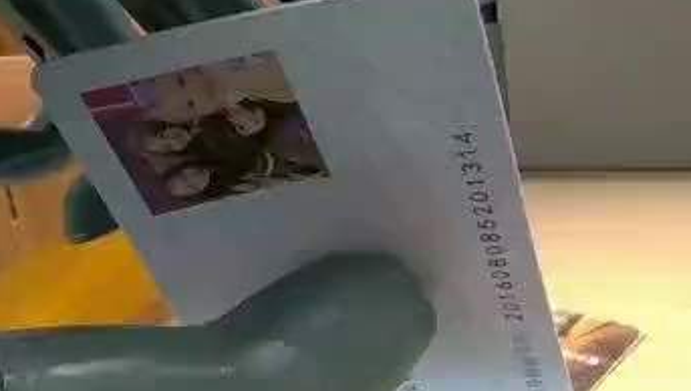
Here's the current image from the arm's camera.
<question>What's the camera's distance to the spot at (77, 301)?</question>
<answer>The spot at (77, 301) sits about 331 millimetres away.</answer>
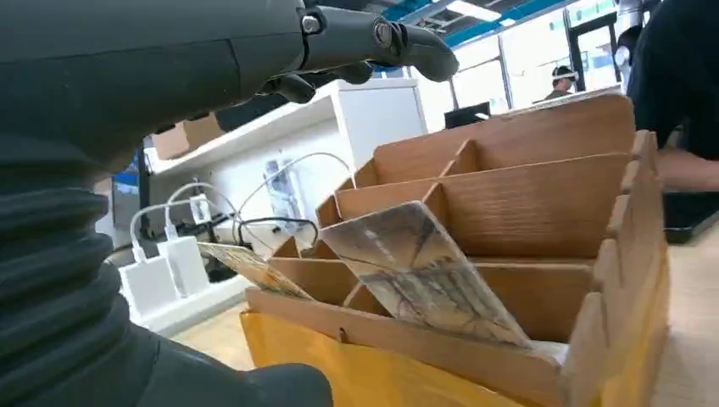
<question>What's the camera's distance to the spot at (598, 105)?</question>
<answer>The spot at (598, 105) sits about 201 millimetres away.</answer>
